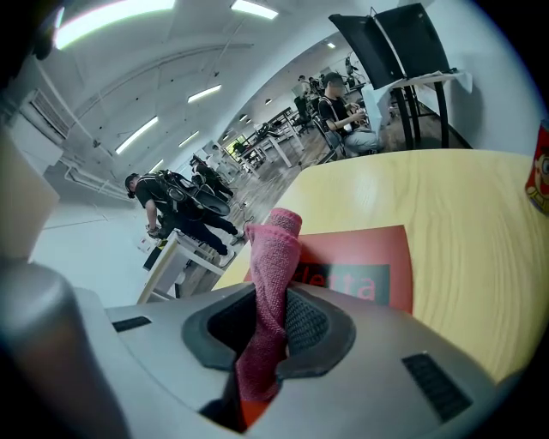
closer to camera: the point at (333, 260) or the cloth near (273, 257)?
=> Of the point at (333, 260) and the cloth near (273, 257), the lower depth value goes to the cloth near (273, 257).
Which of the point at (271, 183) and the point at (323, 153) is at the greater distance from the camera?
=> Between the point at (271, 183) and the point at (323, 153), the one lying at greater depth is the point at (271, 183).
camera to the point at (277, 134) distance pls
Give it in inches.
=> The point at (277, 134) appears at a camera distance of 78.3 inches.
Say the depth of the point at (392, 220). Give it in inches.
=> The distance from the camera to the point at (392, 220) comes out to 4.7 inches.
How distant is the point at (261, 284) from the cloth near (273, 257)? Give it in inches.
=> Taking depth into account, the cloth near (273, 257) and the point at (261, 284) are 0.7 inches apart.
what is distance of the point at (261, 284) to the camera
Give it in inches.
=> From where the picture was taken, the point at (261, 284) is about 2.9 inches away.
I'd like the distance from the camera to the point at (189, 280). Give it in inches.
=> The point at (189, 280) is at a depth of 73.6 inches.
